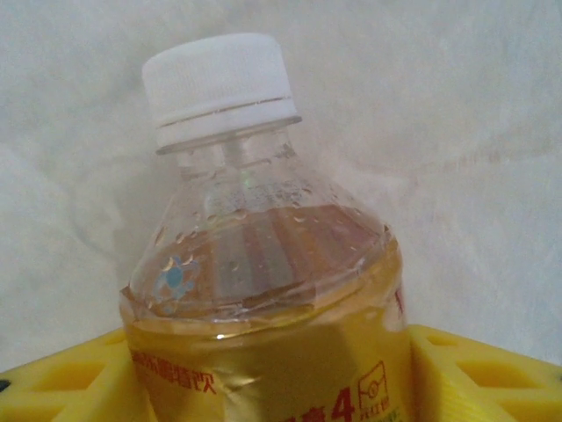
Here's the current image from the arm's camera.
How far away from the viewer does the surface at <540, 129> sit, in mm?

151 millimeters.

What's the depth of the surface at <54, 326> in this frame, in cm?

11.6 centimeters.

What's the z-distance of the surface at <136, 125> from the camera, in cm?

11.4 centimeters.

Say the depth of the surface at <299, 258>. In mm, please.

64 millimeters.

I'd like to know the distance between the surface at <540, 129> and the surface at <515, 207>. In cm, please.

3.6 centimeters.

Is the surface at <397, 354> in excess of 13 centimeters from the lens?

No.

